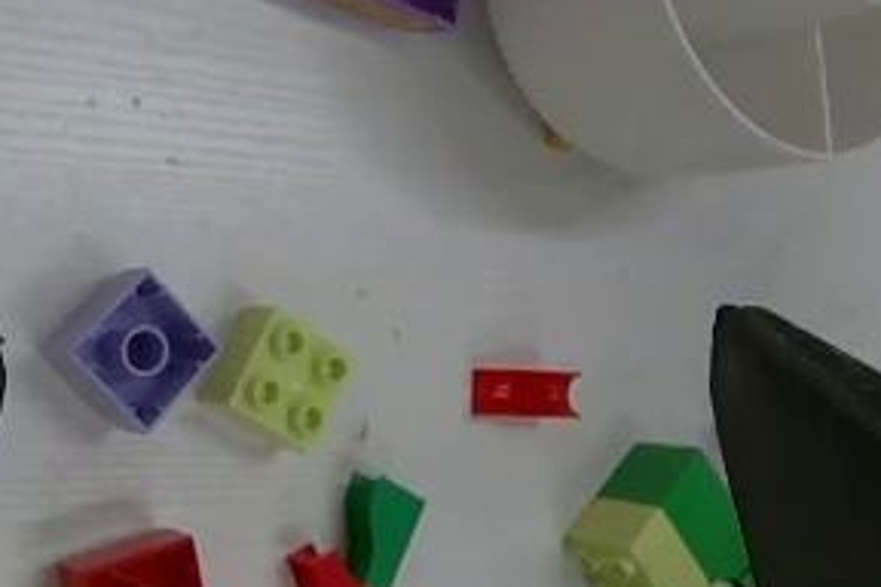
Scanning the image from left to right, is the purple lego at [130, 347] passed before the yellow-green lego at [279, 371]? -> yes
In the camera's image, would moving the yellow-green lego at [279, 371] straight to the right head it toward the purple lego at [130, 347]? -> no
